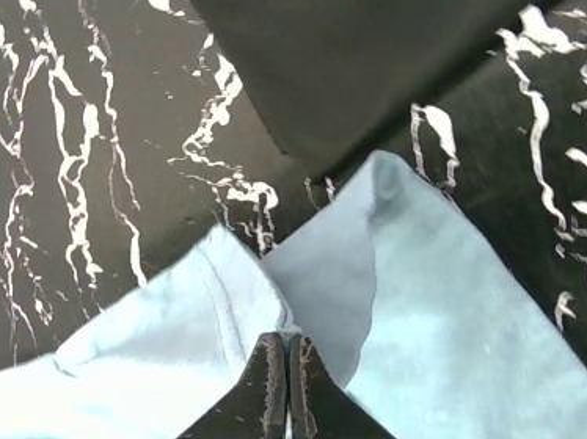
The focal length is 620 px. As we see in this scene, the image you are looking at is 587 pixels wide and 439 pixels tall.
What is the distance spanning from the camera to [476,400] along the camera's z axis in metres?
0.269

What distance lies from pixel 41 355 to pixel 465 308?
0.953 ft

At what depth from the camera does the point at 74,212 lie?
1.323ft

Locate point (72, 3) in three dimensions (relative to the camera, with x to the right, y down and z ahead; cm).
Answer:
(-14.3, -13.9, 40.8)

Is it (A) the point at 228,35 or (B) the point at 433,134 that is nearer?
(B) the point at 433,134

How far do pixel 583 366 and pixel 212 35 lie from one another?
259 millimetres

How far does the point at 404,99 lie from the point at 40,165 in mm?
256

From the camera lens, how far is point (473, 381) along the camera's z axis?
27.0cm

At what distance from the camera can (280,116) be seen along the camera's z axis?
0.326m

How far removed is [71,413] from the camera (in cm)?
36.8

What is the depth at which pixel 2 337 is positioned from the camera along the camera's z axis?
43.2 cm

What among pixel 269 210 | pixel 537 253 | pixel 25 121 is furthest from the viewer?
pixel 25 121

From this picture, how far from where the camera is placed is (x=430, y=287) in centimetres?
28.3

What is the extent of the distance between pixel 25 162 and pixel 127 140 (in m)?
0.092

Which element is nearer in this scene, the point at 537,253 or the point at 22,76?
the point at 537,253

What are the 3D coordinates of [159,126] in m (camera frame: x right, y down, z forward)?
(-0.080, -0.055, 0.374)

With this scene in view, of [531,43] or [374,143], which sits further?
[374,143]

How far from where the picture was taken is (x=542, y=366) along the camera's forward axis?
26.1cm

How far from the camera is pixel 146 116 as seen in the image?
37.8 cm

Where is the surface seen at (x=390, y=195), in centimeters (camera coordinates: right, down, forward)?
(4.5, -1.1, 29.0)

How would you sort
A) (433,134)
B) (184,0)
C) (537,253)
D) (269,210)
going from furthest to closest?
(184,0) → (269,210) → (433,134) → (537,253)

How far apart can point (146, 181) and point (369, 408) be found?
191 millimetres

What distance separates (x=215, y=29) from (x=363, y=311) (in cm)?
17.1
